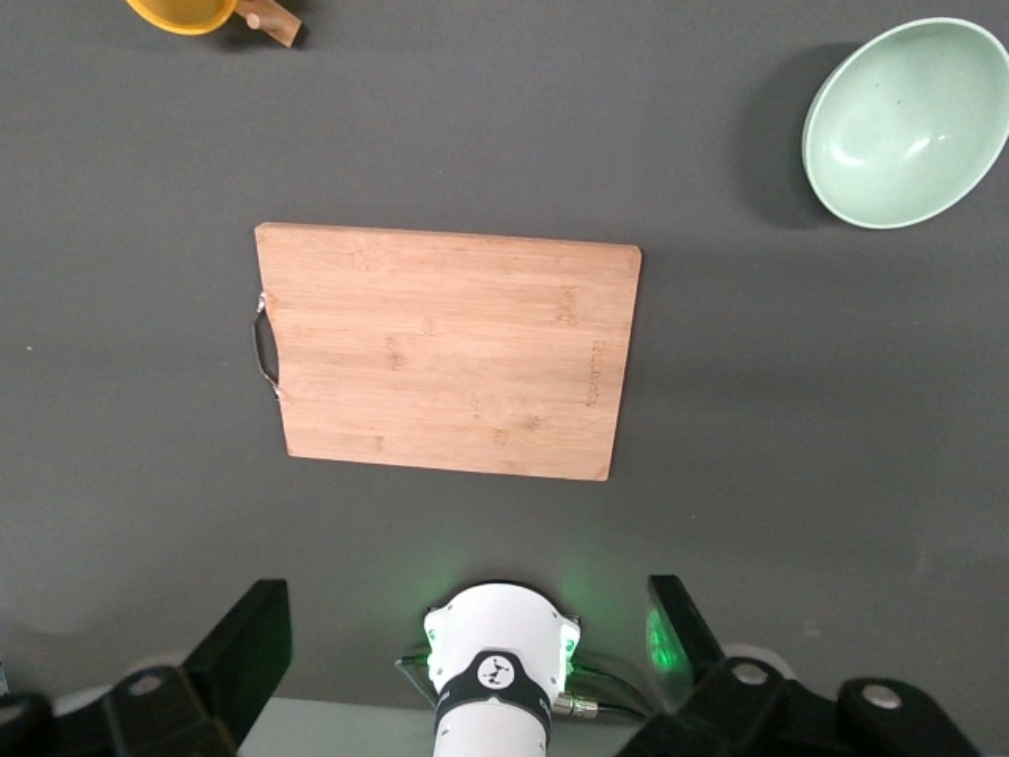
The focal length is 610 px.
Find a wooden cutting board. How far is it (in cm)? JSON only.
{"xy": [435, 350], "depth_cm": 56.4}
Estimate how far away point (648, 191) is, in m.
0.498
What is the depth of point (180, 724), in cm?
9.0
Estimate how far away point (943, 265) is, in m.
0.509
